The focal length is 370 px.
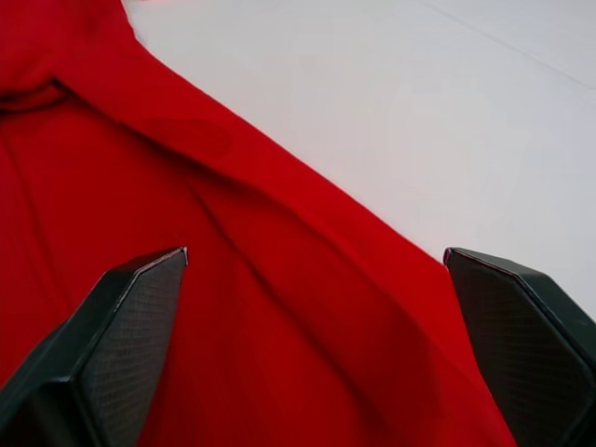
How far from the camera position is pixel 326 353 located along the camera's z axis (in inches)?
4.80

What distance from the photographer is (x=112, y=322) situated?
0.204 ft

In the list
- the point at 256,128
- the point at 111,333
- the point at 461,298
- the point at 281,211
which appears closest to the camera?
the point at 111,333

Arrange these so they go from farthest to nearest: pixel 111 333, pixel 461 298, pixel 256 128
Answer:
pixel 256 128, pixel 461 298, pixel 111 333

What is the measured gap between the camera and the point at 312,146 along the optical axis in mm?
205

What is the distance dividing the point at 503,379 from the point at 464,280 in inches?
0.98

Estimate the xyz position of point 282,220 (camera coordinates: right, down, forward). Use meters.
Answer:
(-0.006, 0.000, 0.160)

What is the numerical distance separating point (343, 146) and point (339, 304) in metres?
0.106

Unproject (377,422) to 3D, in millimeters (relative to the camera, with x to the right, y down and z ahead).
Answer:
(24, 60, 108)

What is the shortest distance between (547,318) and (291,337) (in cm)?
8.1

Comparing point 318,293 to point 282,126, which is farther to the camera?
point 282,126

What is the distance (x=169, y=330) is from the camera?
8.9 cm

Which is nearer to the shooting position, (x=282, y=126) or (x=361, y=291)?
(x=361, y=291)

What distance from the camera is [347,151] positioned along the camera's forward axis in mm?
204

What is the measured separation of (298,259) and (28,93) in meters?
0.180

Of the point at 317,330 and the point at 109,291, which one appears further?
the point at 317,330

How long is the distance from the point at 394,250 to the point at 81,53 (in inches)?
8.86

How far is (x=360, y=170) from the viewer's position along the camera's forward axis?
19.4 centimetres

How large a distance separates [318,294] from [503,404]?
0.070 m

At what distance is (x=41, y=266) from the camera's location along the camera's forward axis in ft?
0.469

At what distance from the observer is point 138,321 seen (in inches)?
2.79

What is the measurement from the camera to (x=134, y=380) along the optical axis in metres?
0.068

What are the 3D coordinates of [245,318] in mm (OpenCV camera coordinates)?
(-18, 34, 127)
